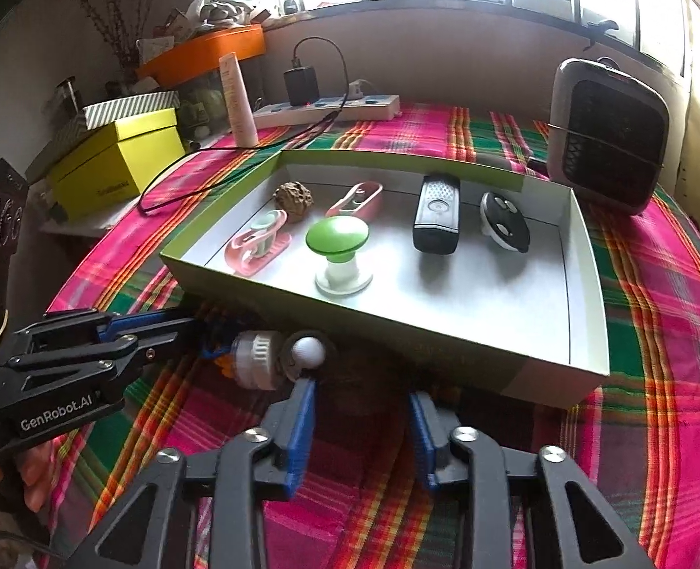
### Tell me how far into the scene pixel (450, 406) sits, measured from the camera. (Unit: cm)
The camera is 11.7 cm from pixel (450, 406).

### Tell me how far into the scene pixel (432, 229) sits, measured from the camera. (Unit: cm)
The camera is 16.3 cm from pixel (432, 229).

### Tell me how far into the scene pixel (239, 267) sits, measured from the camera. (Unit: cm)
The camera is 17.6 cm from pixel (239, 267).

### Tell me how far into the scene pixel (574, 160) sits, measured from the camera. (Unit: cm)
The camera is 19.0 cm from pixel (574, 160).

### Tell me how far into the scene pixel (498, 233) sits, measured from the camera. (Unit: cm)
The camera is 15.9 cm from pixel (498, 233).

